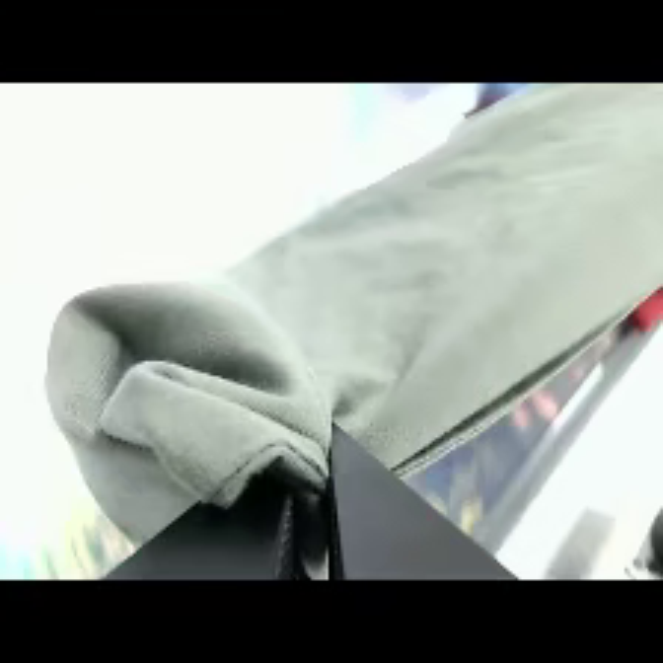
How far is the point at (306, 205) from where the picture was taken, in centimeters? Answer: 66.2 centimeters
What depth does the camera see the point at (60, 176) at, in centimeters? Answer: 56.2 centimeters
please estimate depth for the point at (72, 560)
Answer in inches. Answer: 19.3 inches
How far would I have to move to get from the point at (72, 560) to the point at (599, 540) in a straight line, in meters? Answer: 0.500 meters
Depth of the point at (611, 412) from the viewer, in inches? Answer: 30.2 inches
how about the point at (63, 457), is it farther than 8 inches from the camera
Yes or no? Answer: Yes
